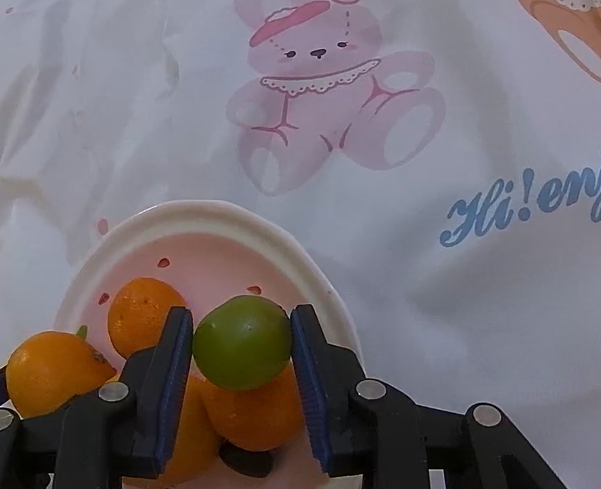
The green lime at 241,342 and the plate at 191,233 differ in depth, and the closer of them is the green lime.
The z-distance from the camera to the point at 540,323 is 115 mm.
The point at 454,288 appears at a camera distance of 137 mm.
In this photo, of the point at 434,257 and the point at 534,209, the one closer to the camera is the point at 534,209.
